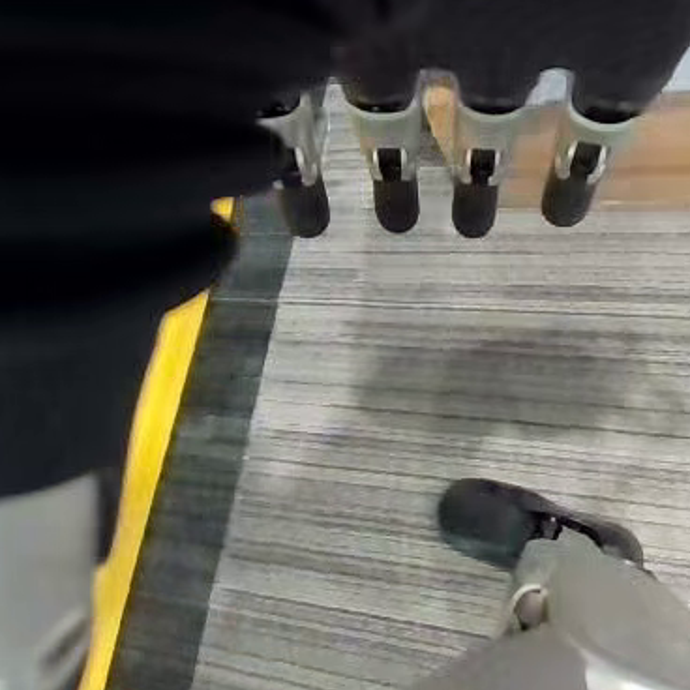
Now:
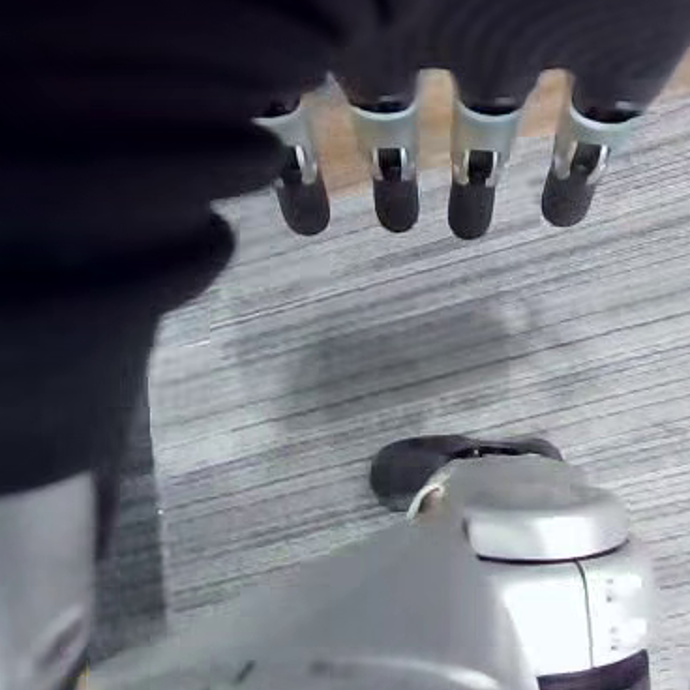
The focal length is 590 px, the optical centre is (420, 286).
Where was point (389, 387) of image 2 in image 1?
[480, 417]
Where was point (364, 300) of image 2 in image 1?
[482, 324]
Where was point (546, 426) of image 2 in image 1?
[633, 516]
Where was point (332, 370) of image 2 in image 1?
[430, 382]
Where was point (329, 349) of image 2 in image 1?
[433, 361]
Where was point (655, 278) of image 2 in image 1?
out of view
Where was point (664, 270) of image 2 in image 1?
out of view
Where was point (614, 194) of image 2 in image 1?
out of view
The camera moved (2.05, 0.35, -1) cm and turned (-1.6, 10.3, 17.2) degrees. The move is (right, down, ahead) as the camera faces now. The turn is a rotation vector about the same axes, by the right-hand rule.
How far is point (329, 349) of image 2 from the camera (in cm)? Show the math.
In image 1: (433, 361)
Lens distortion: small
Corrected for the turn = (433, 361) rotated by (1.6, -10.3, -17.2) degrees = (347, 354)
Parallax in x = 347 - 329 = 18 px
Pixels from centre = 347 - 420 = -73 px
Depth = (focal length · move right - pixels from centre · move ahead) / parallax = (590 · 2.05 - (-73) · (-1)) / 18 = (1209.5 - 73) / 18 = 1136.5 / 18 = 63.1 cm
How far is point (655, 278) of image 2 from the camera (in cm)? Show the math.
In image 1: out of view, so can't triangulate
Depth ≈ 57.2 cm
